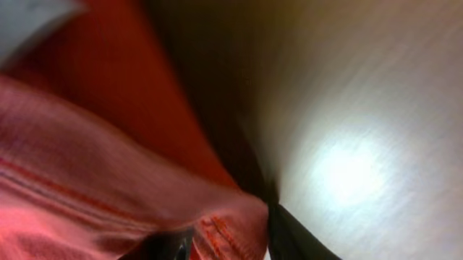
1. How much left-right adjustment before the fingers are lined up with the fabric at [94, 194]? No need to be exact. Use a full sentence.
Taken left-right from the claw, the fabric at [94, 194] is located 2 inches to the left.
